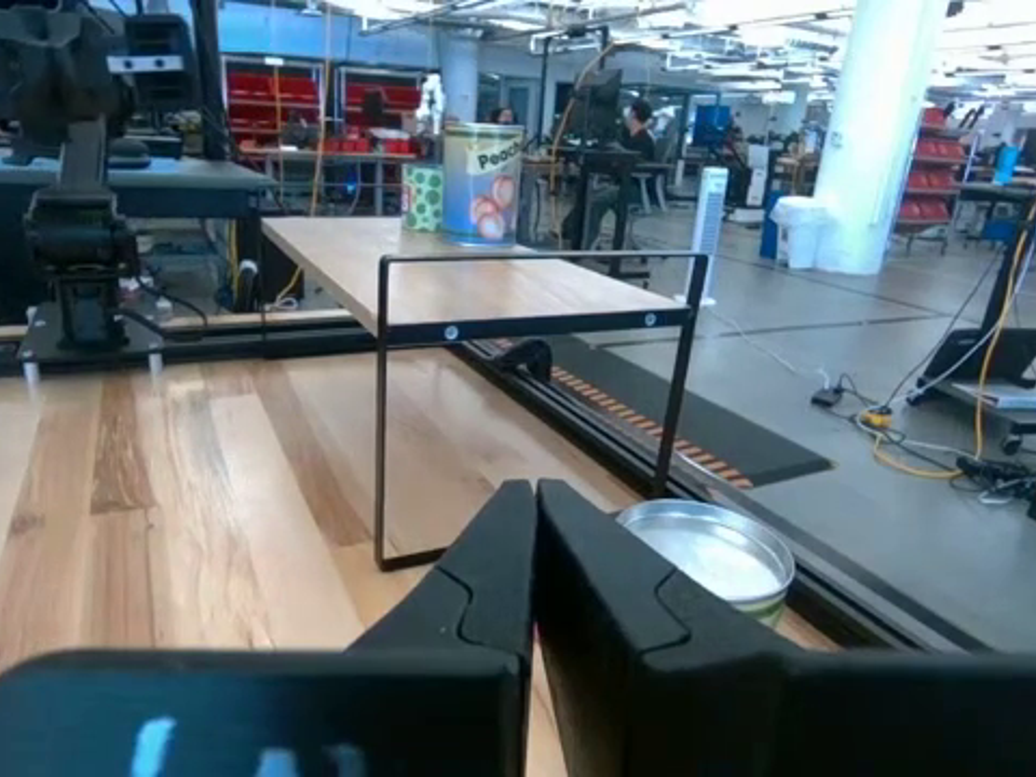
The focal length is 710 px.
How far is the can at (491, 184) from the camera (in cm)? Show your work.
Real span ~ 6.1 cm
Endpoints: (446, 183), (520, 185)
Span in the image = sqrt((520 - 446)**2 + (185 - 183)**2) = 74 px
Depth = focal length * real span / span in the image = 710 * 6.1 / 74 = 58.5 cm
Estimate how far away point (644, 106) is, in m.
4.115
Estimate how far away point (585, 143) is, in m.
3.914
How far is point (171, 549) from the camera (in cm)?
40.8
